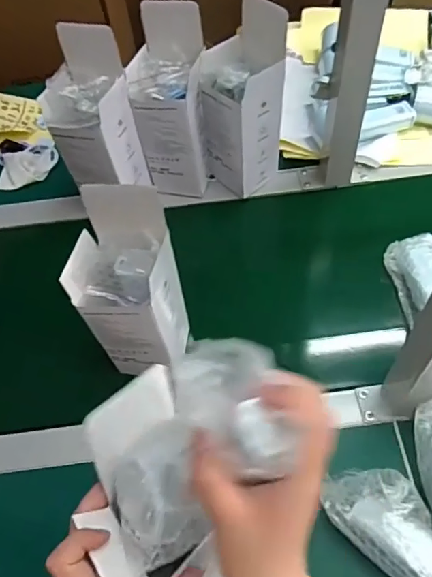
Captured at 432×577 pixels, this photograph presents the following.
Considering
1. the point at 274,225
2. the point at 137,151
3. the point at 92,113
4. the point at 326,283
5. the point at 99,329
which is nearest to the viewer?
the point at 99,329

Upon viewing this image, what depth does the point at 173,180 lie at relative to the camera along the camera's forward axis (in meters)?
0.709

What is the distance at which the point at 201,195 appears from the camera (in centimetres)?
72.2

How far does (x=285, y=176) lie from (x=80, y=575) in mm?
582

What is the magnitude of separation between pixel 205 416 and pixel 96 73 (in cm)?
47.2

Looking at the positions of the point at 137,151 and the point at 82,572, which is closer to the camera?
the point at 82,572

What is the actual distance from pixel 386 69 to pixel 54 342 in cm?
78.7

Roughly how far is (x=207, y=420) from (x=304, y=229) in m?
0.596

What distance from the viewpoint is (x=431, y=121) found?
0.765 m

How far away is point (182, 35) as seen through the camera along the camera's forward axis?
597 millimetres

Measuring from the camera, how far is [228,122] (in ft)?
2.078

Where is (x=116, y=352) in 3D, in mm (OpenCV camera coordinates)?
(-108, 69, 555)

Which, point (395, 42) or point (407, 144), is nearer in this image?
point (407, 144)

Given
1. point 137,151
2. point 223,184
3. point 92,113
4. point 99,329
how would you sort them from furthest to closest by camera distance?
point 223,184, point 137,151, point 92,113, point 99,329

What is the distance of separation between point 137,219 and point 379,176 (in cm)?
42.3

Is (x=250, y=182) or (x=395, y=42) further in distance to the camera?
(x=395, y=42)

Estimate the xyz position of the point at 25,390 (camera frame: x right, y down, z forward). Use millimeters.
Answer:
(-372, 199, 1001)

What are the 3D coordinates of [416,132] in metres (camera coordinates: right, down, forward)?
(0.304, -0.237, 0.767)

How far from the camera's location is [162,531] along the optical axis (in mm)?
315

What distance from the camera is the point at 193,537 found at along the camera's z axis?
34.1 centimetres

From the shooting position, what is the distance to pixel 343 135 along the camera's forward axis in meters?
0.658

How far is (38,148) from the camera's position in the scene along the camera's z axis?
79.4 centimetres

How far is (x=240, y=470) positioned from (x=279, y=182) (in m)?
0.554
